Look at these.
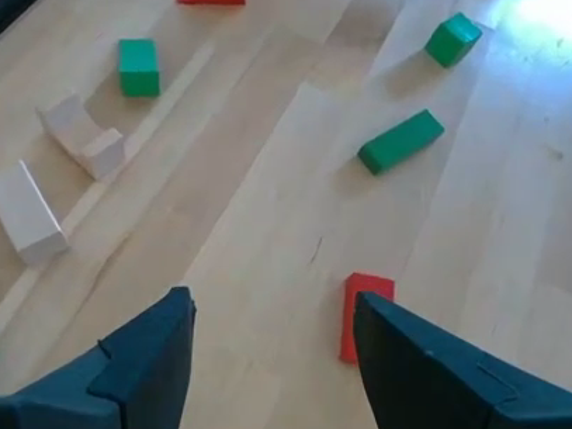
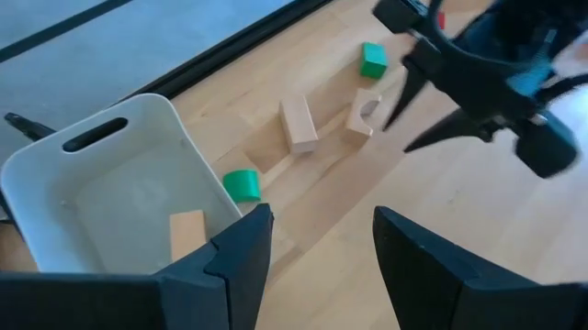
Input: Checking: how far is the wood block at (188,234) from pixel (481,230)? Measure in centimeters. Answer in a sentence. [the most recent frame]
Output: The actual distance between the wood block at (188,234) and pixel (481,230) is close to 31.8 cm.
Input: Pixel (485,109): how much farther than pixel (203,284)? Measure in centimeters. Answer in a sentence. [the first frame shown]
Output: The distance from the camera to pixel (485,109) exceeds that to pixel (203,284) by 13.8 cm.
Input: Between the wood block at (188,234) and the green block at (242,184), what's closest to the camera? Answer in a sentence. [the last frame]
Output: Of the wood block at (188,234) and the green block at (242,184), the one in front from the camera's view is the wood block.
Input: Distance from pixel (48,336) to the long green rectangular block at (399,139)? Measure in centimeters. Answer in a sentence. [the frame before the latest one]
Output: Going straight from the long green rectangular block at (399,139) to pixel (48,336) covers 30.6 cm.
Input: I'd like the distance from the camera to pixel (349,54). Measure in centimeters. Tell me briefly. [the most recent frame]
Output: The range from the camera to pixel (349,54) is 42.3 cm.
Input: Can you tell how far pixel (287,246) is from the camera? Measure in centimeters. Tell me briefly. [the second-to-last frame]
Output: The image puts pixel (287,246) at a depth of 33.8 cm.
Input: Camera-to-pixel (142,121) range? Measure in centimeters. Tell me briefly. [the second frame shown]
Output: Along the camera's viewing axis, pixel (142,121) is 28.6 cm out.
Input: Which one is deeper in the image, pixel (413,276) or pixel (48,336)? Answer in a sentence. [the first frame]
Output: Of pixel (48,336) and pixel (413,276), the one farther from the camera is pixel (413,276).
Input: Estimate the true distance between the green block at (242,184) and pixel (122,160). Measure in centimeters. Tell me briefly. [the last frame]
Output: The green block at (242,184) and pixel (122,160) are 12.9 cm apart.
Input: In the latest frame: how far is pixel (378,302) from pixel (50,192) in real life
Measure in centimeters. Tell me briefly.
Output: Pixel (50,192) and pixel (378,302) sit about 32.7 cm from each other.
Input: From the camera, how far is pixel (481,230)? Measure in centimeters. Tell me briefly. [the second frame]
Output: In camera coordinates, pixel (481,230) has a depth of 34.0 cm.
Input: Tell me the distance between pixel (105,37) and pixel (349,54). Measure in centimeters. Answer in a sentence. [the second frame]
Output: Measured in 3D, the distance from pixel (105,37) to pixel (349,54) is 135.3 cm.
